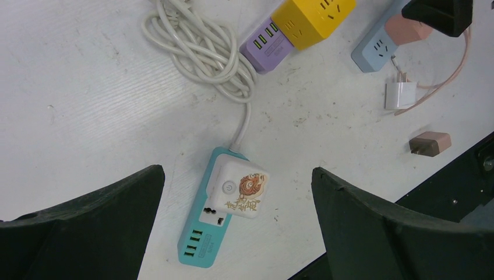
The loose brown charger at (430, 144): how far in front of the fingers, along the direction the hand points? Roughly 18.1 cm ahead of the tips.
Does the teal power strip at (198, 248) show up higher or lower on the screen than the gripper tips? The teal power strip at (198, 248) is lower in the picture.
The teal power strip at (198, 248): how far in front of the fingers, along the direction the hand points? Roughly 2.0 cm ahead of the tips.
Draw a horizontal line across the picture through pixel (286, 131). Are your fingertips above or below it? In the picture, the fingertips are below pixel (286, 131).
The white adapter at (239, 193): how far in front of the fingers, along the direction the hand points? Roughly 4.8 cm ahead of the tips.
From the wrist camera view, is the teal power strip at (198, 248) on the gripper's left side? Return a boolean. True
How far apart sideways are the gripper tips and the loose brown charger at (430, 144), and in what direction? It's 30.9 cm right.
